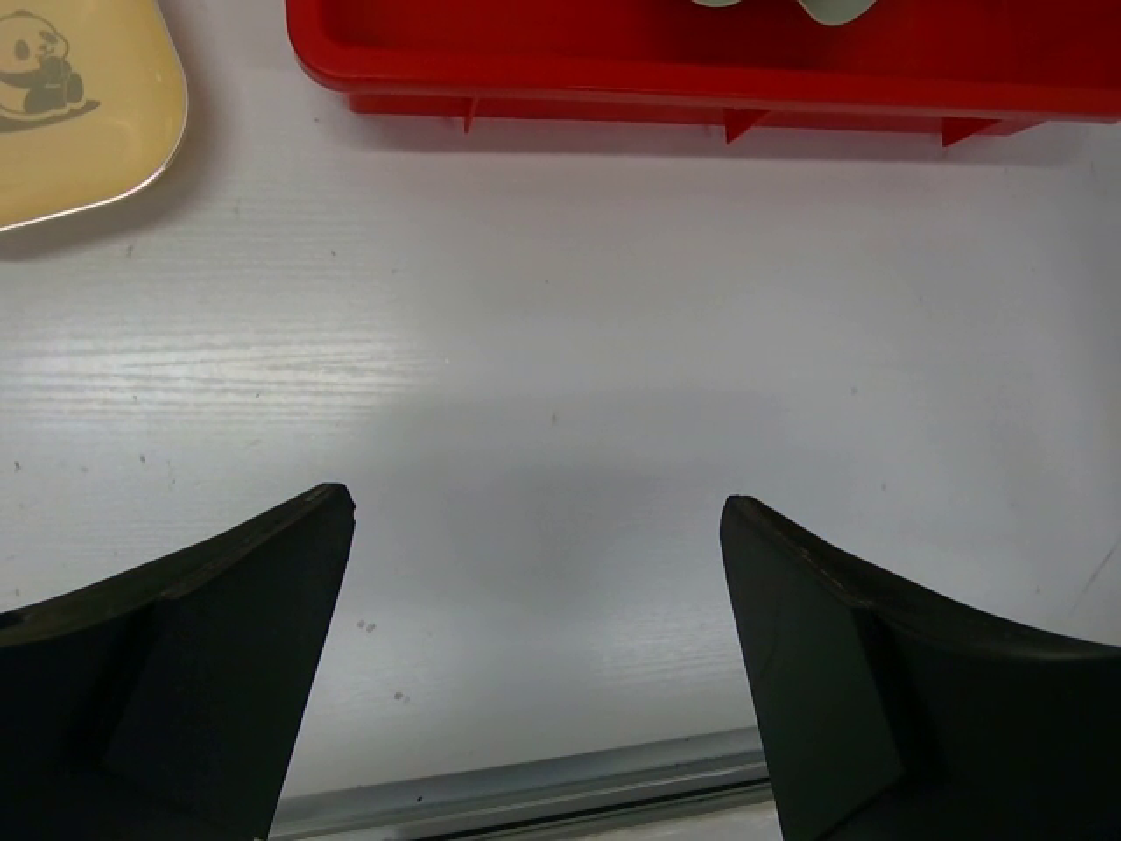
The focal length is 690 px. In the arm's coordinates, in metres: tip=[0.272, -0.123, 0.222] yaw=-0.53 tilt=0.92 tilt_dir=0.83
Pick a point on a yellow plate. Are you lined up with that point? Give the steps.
Yellow plate: pixel (91, 70)
Where the gripper would land, going straight down: (442, 463)
Error right in the picture ≈ -0.161 m
Error up in the picture ≈ 0.177 m
Picture right, in the arm's axes = (cos(yaw), sin(yaw)) = (cos(-0.53), sin(-0.53)) = (0.863, -0.506)
Picture up, in the arm's axes = (-sin(yaw), cos(yaw)) = (0.506, 0.863)
Move = error right × picture right + error up × picture up = -0.161 × (0.863, -0.506) + 0.177 × (0.506, 0.863) = (-0.049, 0.234) m
Target = tip + move = (0.272, -0.123) + (-0.049, 0.234) = (0.223, 0.111) m
Length of the move = √((-0.049)² + 0.234²) = 0.239 m
Lined up (within 0.02 m)? 0.239 ≥ 0.02, so no
